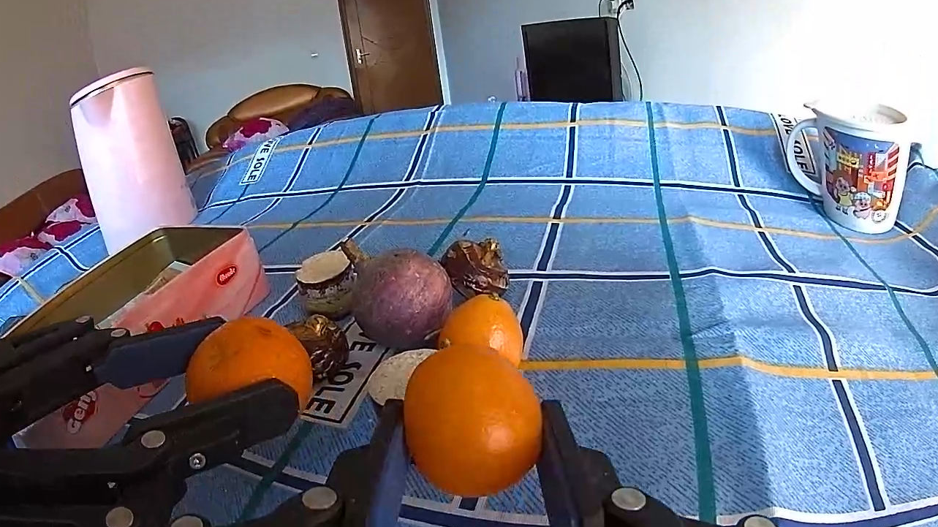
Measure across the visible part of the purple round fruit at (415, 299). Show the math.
Actual size ≈ 4.5 cm
Endpoints: (353, 299), (452, 299)
Size in pixels = 452 - 353 = 99 px
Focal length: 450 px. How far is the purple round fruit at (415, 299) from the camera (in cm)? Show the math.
Depth = focal length × actual size / size in pixels = 450 × 4.5 / 99 = 20.5 cm
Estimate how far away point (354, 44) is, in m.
3.725
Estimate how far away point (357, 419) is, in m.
0.178
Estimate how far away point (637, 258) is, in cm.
25.8
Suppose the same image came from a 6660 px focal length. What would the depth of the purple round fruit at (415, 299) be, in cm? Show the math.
Depth = focal length × actual size / size in pixels = 6660 × 4.5 / 99 = 302.7 cm
